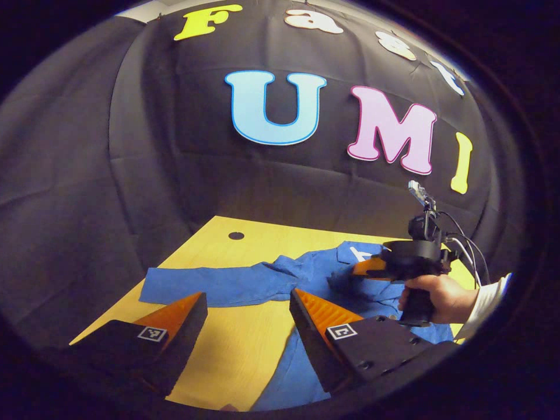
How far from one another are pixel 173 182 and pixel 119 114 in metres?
0.382

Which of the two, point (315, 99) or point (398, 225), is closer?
point (315, 99)

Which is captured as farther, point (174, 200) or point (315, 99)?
point (174, 200)

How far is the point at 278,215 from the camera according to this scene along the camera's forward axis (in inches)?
26.96

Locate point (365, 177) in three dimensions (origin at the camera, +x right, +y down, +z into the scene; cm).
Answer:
(29.7, -12.7, 58.5)

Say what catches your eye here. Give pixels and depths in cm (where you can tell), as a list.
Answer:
- yellow table [234, 344]: 23.2 cm
- blue garment [315, 271]

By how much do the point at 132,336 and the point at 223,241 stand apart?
0.528 m

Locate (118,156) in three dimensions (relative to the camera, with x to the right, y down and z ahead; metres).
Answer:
(-0.521, -0.217, 0.422)

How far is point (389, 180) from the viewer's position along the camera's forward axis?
0.584 metres

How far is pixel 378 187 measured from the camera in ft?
1.958

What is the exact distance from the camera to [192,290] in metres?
0.325

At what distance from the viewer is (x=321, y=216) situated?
2.212 ft

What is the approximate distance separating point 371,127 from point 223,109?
0.479 metres

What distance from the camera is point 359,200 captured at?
24.79 inches

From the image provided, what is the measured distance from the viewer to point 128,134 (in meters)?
0.431

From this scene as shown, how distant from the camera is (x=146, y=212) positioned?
1.835 ft

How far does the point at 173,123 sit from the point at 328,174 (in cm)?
58.5
